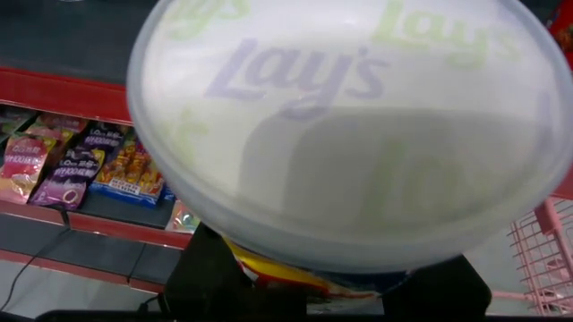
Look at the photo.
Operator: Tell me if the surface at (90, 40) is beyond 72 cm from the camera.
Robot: no
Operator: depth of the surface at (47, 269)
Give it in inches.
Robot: approx. 39.8 in
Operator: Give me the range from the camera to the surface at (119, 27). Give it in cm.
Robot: approx. 34.7 cm
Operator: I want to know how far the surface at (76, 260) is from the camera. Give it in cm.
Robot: approx. 97.2 cm
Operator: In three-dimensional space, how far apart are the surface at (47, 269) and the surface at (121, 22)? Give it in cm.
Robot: approx. 104.6 cm
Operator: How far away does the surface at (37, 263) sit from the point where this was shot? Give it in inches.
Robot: approx. 38.4 in
